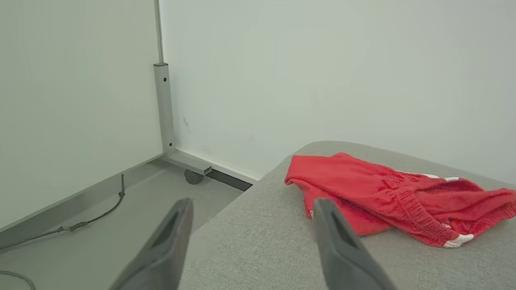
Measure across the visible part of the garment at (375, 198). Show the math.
Actual size ≈ 22.6 cm
Endpoints: (285, 179), (496, 224)
Size in pixels = √((496 − 285)² + (224 − 179)²) = 216 px
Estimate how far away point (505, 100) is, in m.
0.55
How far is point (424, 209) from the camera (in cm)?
28.5
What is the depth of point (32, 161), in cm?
66.9
